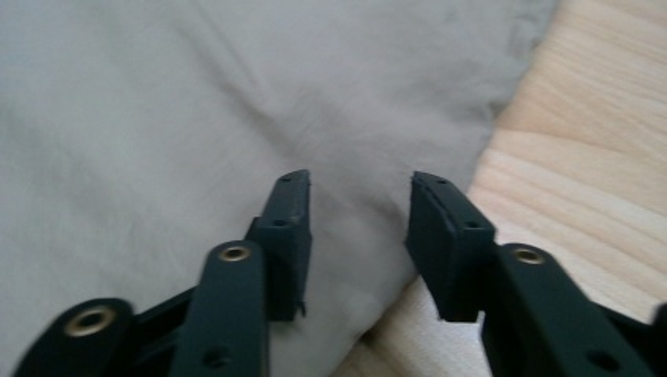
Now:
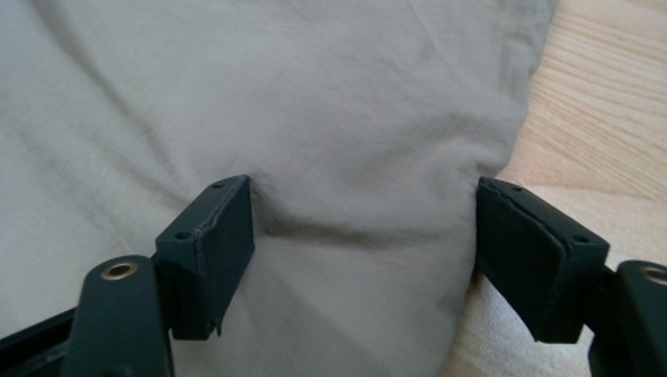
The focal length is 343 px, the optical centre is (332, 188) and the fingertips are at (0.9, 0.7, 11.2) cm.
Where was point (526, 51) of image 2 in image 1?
[532, 28]
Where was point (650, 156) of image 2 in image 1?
[627, 122]
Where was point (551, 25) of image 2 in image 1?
[555, 19]
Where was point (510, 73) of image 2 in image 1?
[517, 41]
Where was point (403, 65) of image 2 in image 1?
[432, 22]
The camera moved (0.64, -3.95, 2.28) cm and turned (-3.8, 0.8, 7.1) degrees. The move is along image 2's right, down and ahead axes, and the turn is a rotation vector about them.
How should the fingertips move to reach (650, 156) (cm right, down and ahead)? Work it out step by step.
In image 1: (627, 122)
Lens distortion: small
With the camera's turn undone = (627, 122) rotated by (3.8, -0.8, -7.1) degrees = (612, 63)
Disparity in y = 63 - 156 = -93 px
Pixels from centre = 63 - 188 = -125 px
Depth = (focal length × move down - pixels from centre × move ahead) / disparity = (343 × (-3.95) - (-125) × 2.28) / (-93) = (-1354.85 - (-285)) / (-93) = -1069.85 / (-93) = 11.5 cm
Right of the camera = (x - centre x) × depth / focal length = (650 - 332) × 11.5 / 343 = 10.7 cm
Down from the camera = (y - centre y) × depth / focal length = (156 - 188) × 11.5 / 343 = -1.1 cm
From the fingertips = (right, down, depth) - fingertips = (10.7, -1.1, 11.5) - (0.9, 0.7, 11.2) = (9.8, -1.8, 0.3) cm
If I closed now, would that point be between the fingertips? no
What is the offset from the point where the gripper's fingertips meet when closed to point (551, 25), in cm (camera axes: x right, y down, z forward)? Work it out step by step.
In image 1: (555, 19)
Lens distortion: small
With the camera's turn undone = (555, 19) rotated by (3.8, -0.8, -7.1) degrees = (532, -36)
Disparity in y = -36 - 25 = -61 px
Pixels from centre = -36 - 188 = -224 px
Depth = (focal length × move down - pixels from centre × move ahead) / disparity = (343 × (-3.95) - (-224) × 2.28) / (-61) = (-1354.85 - (-510.72)) / (-61) = -844.13 / (-61) = 13.8 cm
Right of the camera = (x - centre x) × depth / focal length = (551 - 332) × 13.8 / 343 = 8.8 cm
Down from the camera = (y - centre y) × depth / focal length = (25 - 188) × 13.8 / 343 = -6.6 cm
From the fingertips = (right, down, depth) - fingertips = (8.8, -6.6, 13.8) - (0.9, 0.7, 11.2) = (7.9, -7.3, 2.6) cm
If I closed now, would that point be between the fingertips? no
